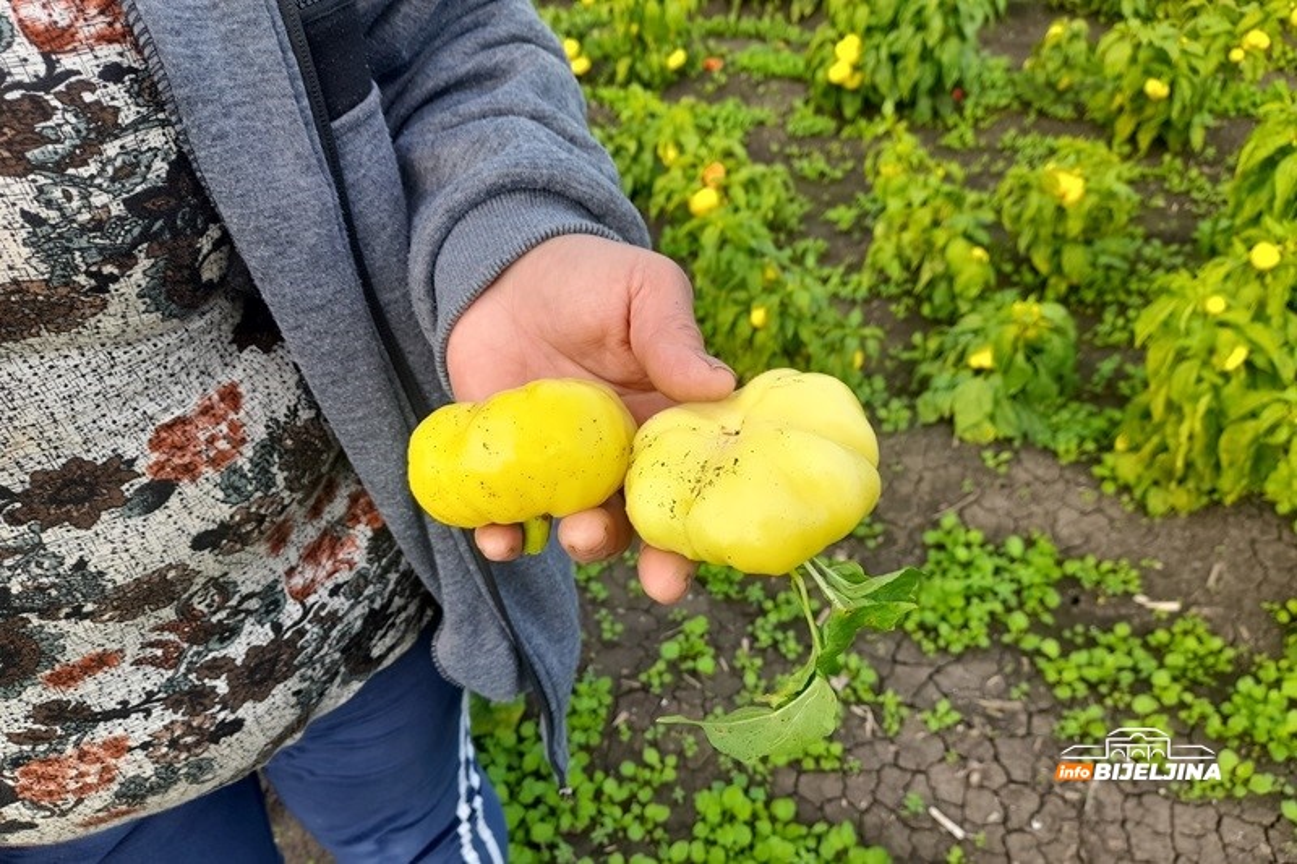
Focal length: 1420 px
Q: How far off is the spot at pixel column 396, row 524 from whoever took this picture? A rough figure will do.
A: Around 66 cm.
Q: What distance is there between the pepper leaf at column 772, row 725 and the pale yellow pepper at column 756, row 474? A rough figure will do.
A: Around 10 cm.
Q: How much distance separates the camera from the pale yellow pepper at column 756, row 474? A rough figure will do.
A: Around 56 cm.
Q: Range to the pepper leaf at column 772, row 725? A rough figure will do.
A: Around 56 cm.
Q: Estimate the camera's range to the spot at pixel column 198, row 707. A rough figure will do.
A: Around 63 cm.
Q: I'd like to know the distance between the spot at pixel column 365, row 357 and the spot at pixel column 188, row 211. A rough figure will do.
A: Around 10 cm.
